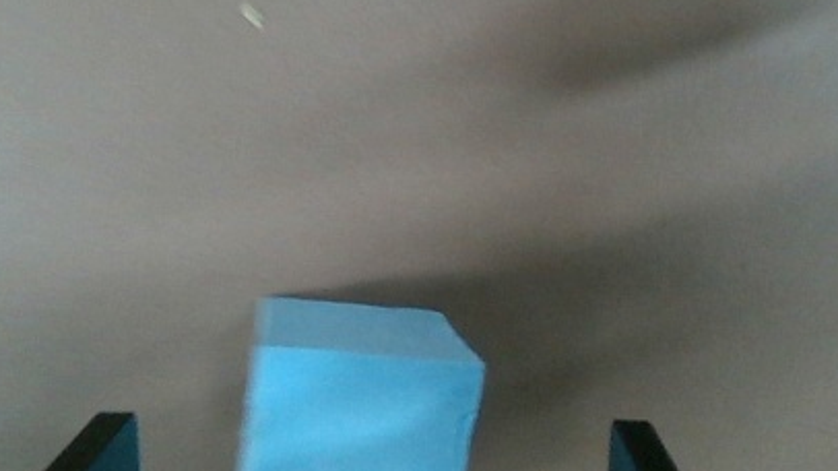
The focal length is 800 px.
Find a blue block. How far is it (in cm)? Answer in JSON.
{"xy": [353, 441], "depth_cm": 18.6}
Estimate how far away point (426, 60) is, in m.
0.258
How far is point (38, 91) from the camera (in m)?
0.240
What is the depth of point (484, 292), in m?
0.264
